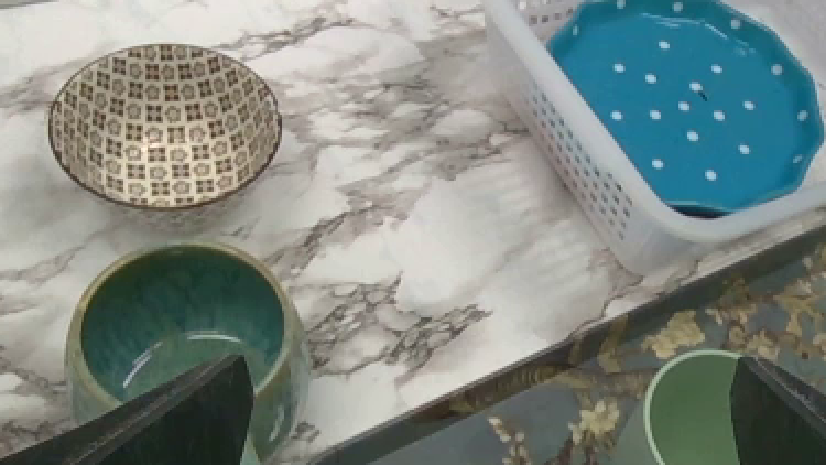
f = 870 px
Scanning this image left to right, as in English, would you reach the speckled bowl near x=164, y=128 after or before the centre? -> before
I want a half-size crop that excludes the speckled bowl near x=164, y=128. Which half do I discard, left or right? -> left
